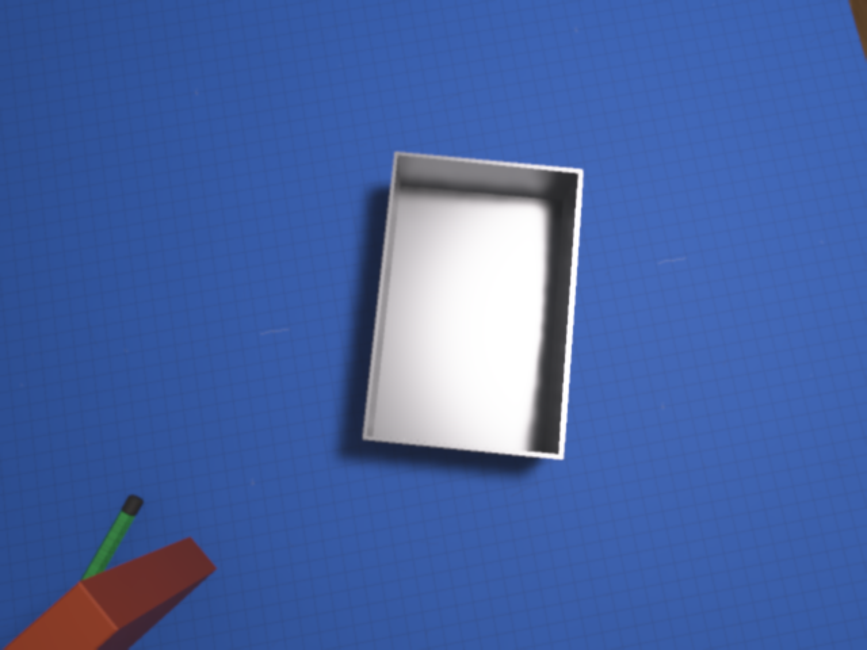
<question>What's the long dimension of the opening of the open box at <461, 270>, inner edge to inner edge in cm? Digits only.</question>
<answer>14.9</answer>
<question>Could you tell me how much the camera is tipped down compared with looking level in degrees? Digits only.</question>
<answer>81</answer>
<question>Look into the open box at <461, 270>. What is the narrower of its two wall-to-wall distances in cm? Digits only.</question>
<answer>9.7</answer>
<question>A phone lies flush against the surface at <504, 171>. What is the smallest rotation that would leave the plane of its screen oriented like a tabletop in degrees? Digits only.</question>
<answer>89</answer>
